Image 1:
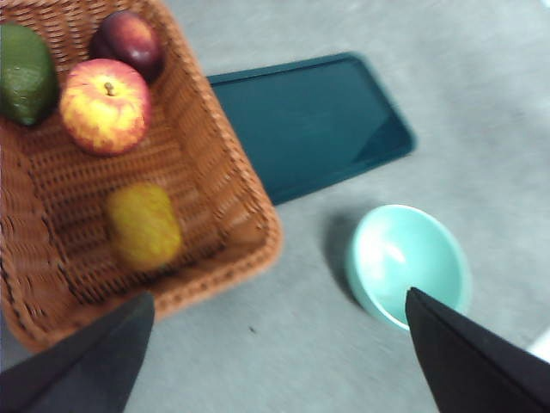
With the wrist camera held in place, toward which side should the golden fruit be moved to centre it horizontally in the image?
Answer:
Right
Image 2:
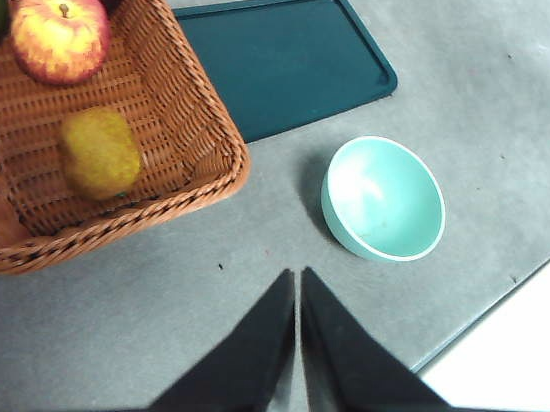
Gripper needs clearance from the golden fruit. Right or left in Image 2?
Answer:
Right
